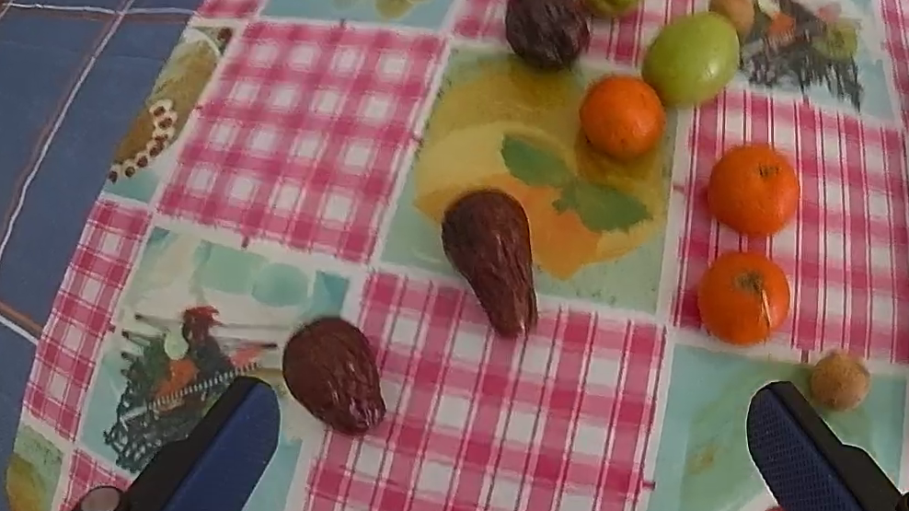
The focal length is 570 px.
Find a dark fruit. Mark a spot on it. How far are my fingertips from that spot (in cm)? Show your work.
Where the fingertips would meet: pixel (506, 362), depth ≈ 13.1 cm
Dark fruit: pixel (546, 30), depth ≈ 23.9 cm
Ahead = object depth - fingertip depth = 23.9 - 13.1 = 10.8 cm
Right of the fingertips ≈ 1.7 cm
Down from the fingertips ≈ -11.6 cm
Total distance = √(ahead² + right² + down²) = √(10.8² + 1.7² + (-11.6)²) = 15.9 cm
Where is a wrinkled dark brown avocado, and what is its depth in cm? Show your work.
Position in the image: (486, 226)
Edges: (481, 189), (494, 328)
Size in pixels = √((494 - 481)² + (328 - 189)²) = 140 px
Real size ≈ 5.1 cm
Distance from the camera = focal length · real size / size in pixels = 570 · 5.1 / 140 = 20.8 cm
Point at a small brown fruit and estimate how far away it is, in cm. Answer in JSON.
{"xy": [838, 379], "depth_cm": 18.2}
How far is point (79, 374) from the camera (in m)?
0.208
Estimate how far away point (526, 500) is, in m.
0.186
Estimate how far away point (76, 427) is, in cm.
19.6
